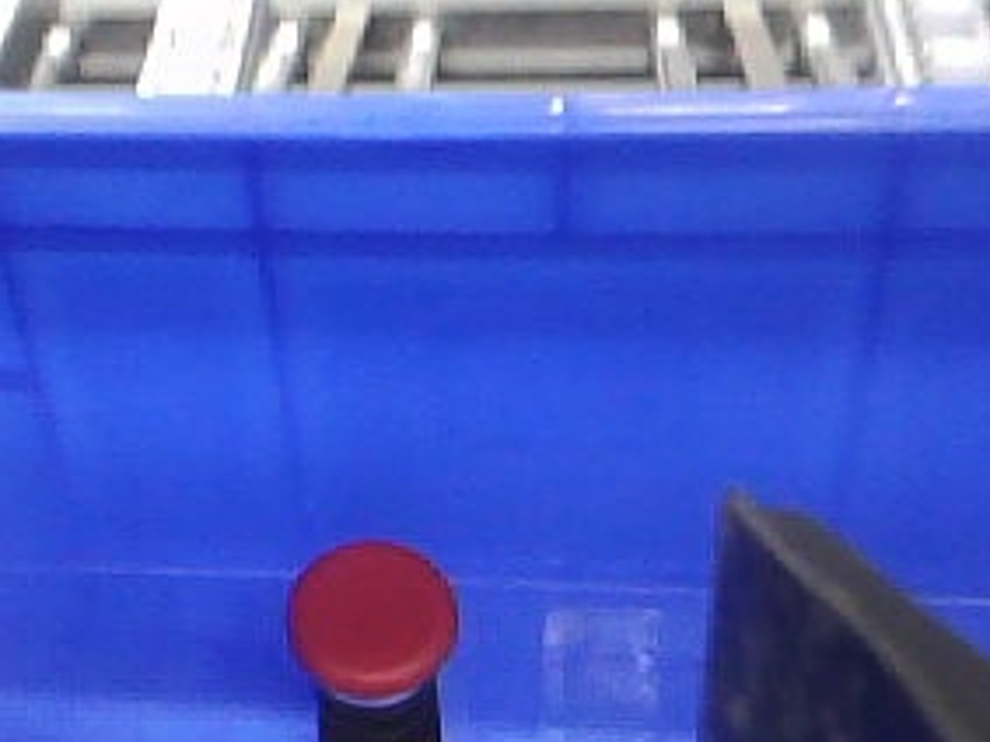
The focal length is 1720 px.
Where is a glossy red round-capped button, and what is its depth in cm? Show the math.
Location: (369, 607)
Edges: (288, 621), (456, 621)
Size in pixels = 456 − 288 = 168 px
Physical size ≈ 3.7 cm
Distance from the camera = focal length × physical size / size in pixels = 1720 × 3.7 / 168 = 37.9 cm
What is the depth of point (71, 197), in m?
0.400
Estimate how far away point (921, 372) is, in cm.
40.3
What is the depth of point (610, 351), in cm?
41.0
